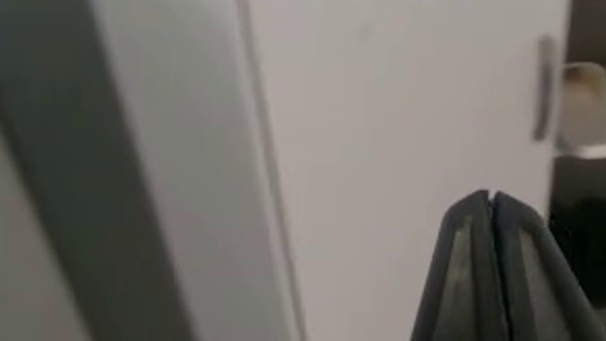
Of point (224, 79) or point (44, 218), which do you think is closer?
point (44, 218)

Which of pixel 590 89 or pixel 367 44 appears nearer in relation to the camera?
pixel 367 44

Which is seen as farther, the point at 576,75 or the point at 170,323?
the point at 170,323

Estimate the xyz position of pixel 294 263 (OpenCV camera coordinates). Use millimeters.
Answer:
(-5, 79, 579)

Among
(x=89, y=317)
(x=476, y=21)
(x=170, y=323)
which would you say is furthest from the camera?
(x=170, y=323)

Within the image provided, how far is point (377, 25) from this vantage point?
1.569ft

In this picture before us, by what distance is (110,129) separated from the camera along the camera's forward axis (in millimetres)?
724

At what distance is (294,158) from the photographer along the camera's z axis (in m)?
0.529

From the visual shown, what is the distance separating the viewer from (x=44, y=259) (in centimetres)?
57.8

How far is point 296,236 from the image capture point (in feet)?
1.854

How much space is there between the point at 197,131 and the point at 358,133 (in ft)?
1.064

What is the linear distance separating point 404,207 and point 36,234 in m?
0.285

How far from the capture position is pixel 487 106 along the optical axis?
1.663ft

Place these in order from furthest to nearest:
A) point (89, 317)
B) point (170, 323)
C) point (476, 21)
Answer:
point (170, 323)
point (89, 317)
point (476, 21)

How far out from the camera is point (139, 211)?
782 mm

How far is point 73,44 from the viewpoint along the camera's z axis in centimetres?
66.3

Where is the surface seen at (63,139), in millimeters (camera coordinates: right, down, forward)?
(-191, -23, 607)

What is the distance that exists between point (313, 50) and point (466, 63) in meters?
0.110

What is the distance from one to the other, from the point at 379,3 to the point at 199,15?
1.036ft

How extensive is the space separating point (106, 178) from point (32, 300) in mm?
145

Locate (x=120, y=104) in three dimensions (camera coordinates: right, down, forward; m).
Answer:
(-0.184, -0.067, 0.771)

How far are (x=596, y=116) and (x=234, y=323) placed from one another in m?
0.559

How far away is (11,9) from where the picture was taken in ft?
1.817
